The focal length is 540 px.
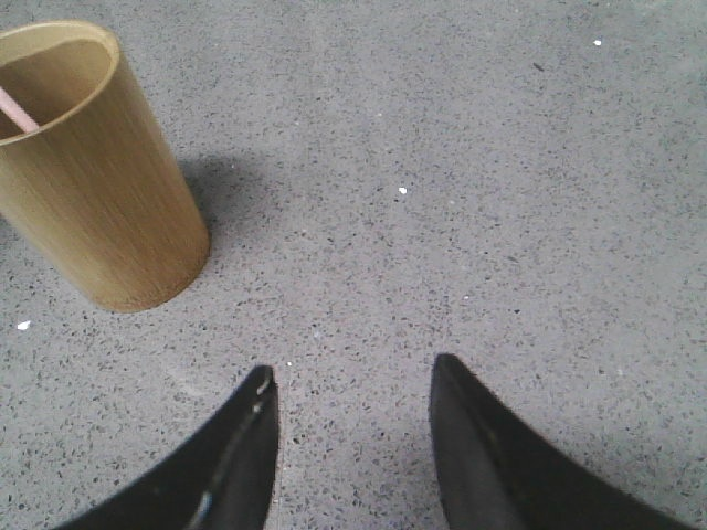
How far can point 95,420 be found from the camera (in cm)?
27.2

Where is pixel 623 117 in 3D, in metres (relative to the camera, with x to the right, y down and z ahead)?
(0.183, -0.090, 0.368)

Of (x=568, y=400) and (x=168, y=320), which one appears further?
(x=168, y=320)

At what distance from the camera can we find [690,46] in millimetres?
406

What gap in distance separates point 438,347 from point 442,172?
0.12 metres

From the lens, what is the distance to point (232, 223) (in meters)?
0.34

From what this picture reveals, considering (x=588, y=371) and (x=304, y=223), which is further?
(x=304, y=223)

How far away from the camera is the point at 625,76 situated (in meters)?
0.39

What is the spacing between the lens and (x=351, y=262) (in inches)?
12.43

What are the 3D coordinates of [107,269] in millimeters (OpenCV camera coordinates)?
(-119, 9, 270)

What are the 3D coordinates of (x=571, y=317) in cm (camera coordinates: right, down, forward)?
(11.5, 3.4, 28.5)

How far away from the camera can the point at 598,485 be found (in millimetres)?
69

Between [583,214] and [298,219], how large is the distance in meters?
0.17

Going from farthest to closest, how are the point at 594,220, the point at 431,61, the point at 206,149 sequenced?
the point at 431,61 → the point at 206,149 → the point at 594,220

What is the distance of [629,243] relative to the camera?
0.31 meters

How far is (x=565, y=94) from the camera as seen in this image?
0.39 metres

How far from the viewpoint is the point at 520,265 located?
0.31 meters

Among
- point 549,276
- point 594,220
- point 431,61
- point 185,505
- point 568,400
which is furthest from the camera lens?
point 431,61

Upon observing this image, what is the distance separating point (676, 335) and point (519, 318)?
0.08 m

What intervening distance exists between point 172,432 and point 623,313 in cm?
23.5

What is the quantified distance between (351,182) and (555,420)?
0.18 meters

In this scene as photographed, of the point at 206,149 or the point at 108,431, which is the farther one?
the point at 206,149

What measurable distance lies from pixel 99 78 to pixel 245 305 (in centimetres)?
13.4
